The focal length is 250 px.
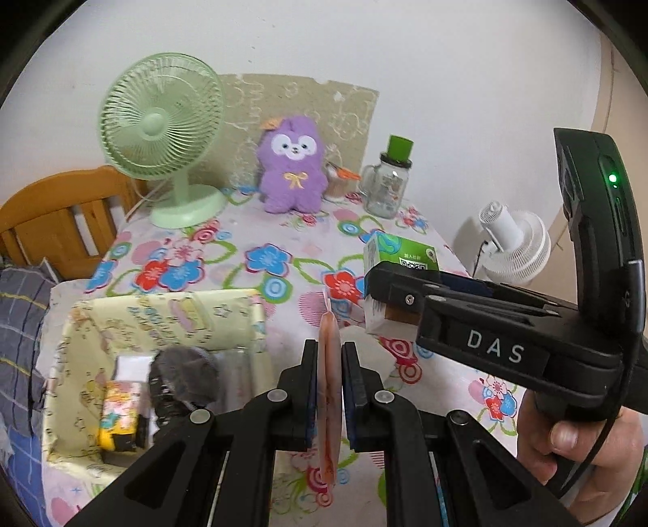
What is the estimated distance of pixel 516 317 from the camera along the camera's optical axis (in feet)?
0.23

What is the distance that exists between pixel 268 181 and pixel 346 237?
193 mm

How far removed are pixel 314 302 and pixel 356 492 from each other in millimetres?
240

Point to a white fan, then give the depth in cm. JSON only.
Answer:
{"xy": [512, 247], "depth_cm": 63.6}

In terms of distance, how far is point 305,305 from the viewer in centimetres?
32.6

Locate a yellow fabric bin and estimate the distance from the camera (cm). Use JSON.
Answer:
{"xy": [162, 312], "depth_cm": 18.4}

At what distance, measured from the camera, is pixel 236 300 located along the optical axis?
200 millimetres

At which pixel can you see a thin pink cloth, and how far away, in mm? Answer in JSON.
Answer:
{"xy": [328, 389], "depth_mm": 100}

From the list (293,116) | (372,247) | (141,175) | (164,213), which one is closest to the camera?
(372,247)

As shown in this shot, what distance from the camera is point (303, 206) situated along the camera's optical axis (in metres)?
0.49

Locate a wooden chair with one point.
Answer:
(53, 219)

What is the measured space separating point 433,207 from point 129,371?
844 millimetres

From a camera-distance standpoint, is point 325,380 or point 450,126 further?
point 450,126

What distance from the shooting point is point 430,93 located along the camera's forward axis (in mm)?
460

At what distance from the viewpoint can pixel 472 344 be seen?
0.07 m

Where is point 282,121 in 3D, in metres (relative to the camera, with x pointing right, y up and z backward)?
(-0.096, 0.347, -0.448)

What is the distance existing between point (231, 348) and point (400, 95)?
0.64 meters

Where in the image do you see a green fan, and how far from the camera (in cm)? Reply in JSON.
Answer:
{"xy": [162, 134], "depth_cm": 25.1}

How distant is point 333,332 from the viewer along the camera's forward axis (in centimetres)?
12.2

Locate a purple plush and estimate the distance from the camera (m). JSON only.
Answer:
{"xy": [294, 164], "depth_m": 0.447}

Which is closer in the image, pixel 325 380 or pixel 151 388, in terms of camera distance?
pixel 325 380

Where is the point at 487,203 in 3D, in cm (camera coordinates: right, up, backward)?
(59.3, 29.5, -74.8)

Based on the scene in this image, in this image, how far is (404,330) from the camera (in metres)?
0.14
